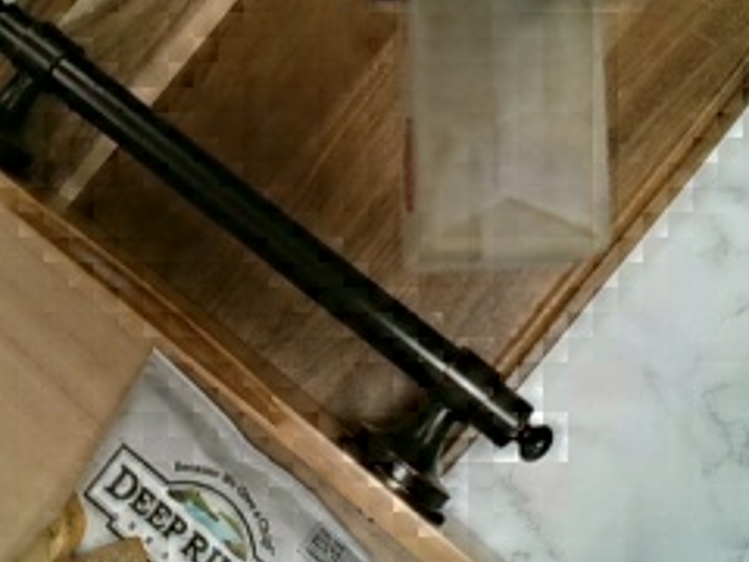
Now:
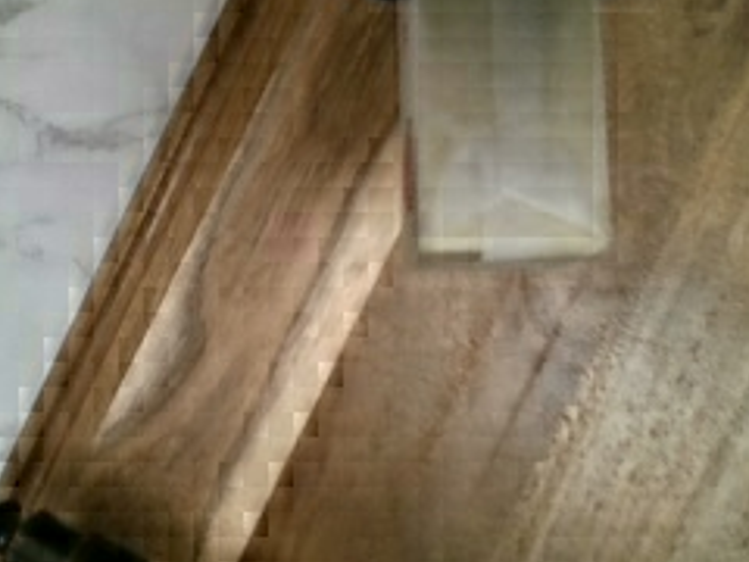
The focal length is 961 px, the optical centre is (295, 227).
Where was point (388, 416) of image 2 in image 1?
[257, 47]
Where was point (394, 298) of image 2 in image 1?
out of view
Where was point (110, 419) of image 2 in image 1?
[69, 18]
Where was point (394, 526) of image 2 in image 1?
[244, 118]
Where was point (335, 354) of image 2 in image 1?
[231, 1]
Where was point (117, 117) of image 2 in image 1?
out of view
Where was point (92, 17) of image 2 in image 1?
out of view
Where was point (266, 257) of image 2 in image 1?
out of view
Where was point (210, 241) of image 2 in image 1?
out of view
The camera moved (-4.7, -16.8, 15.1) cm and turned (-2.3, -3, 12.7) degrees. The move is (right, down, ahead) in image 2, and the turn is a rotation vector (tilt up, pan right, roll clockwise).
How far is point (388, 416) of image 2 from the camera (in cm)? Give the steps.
Match in image 1: (257, 47)
Lens distortion: small
Corrected for the turn = (257, 47) rotated by (2.3, 3, -12.7) degrees = (264, 15)
Disparity in y = 15 - 416 = -401 px
Pixels from centre = 15 - 227 = -212 px
Depth = (focal length * move down - pixels from centre * move ahead) / disparity = (961 * (-16.8) - (-212) * 15.1) / (-401) = (-16144.8 - (-3201.2)) / (-401) = -12943.6 / (-401) = 32.3 cm
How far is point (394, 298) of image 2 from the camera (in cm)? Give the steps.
Match in image 1: out of view, so can't triangulate
Depth: about 32.4 cm
